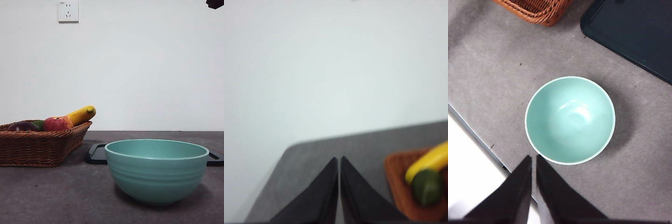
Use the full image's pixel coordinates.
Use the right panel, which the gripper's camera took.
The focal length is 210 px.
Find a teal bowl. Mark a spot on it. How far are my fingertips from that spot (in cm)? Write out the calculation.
Where the fingertips would meet: pixel (534, 161), depth: about 12.3 cm
Teal bowl: pixel (568, 119), depth: about 33.4 cm
Forward = object depth - fingertip depth = 33.4 - 12.3 = 21.1 cm
Right of the fingertips: about 5.7 cm
Down from the fingertips: about -1.7 cm
Straight-line distance = sqrt(forward^2 + right^2 + down^2) = sqrt(21.1^2 + 5.7^2 + (-1.7)^2) = 21.9 cm
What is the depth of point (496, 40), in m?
0.426
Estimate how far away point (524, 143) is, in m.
0.352
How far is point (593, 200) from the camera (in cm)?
29.4
